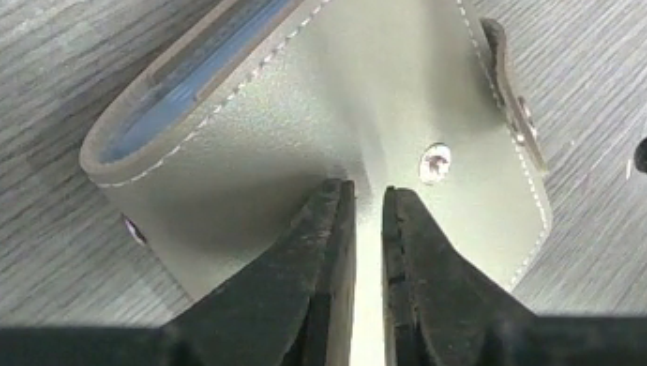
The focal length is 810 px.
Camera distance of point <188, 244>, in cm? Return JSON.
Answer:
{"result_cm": 13.4}
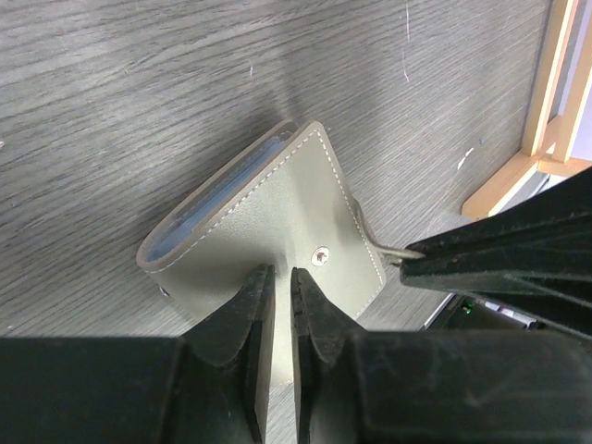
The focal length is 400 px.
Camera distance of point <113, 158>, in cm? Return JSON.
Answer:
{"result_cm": 11.4}
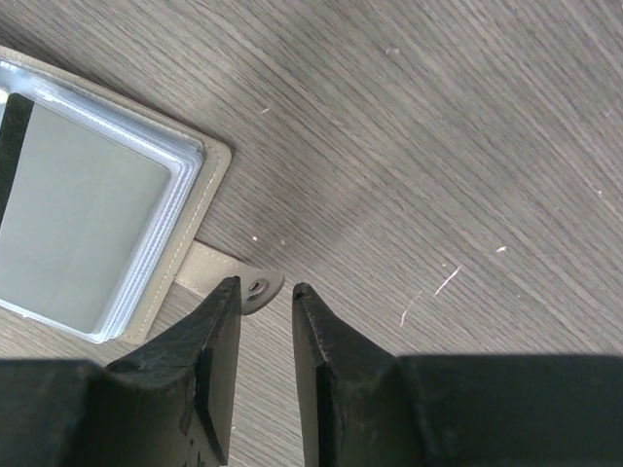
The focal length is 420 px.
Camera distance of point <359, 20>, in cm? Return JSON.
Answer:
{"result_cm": 14.2}
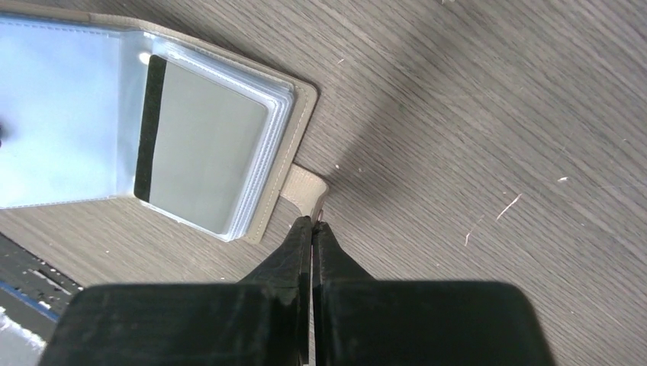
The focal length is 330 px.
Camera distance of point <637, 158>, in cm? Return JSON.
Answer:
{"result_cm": 13.6}
